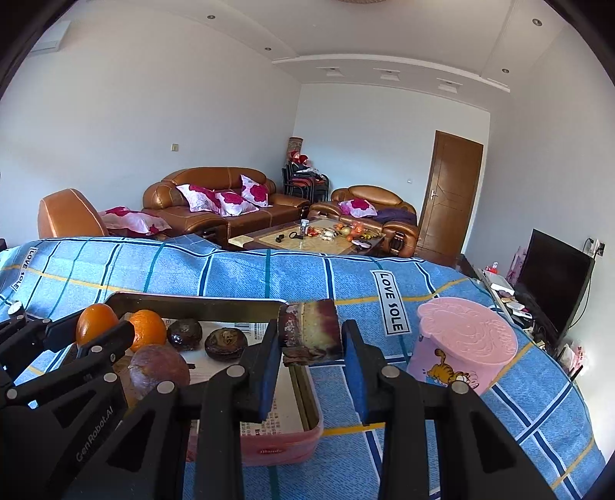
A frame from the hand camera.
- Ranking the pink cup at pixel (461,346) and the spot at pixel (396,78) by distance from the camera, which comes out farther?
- The spot at pixel (396,78)
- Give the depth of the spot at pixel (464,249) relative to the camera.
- 3.52 m
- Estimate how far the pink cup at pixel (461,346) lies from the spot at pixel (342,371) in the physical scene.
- 0.12 m
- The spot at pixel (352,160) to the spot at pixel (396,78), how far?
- 1.72 m
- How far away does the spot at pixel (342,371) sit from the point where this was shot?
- 0.21 m
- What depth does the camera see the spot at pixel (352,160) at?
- 3.80 m
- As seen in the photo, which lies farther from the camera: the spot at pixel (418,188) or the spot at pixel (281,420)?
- The spot at pixel (418,188)
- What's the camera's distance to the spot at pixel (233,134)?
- 2.81 m
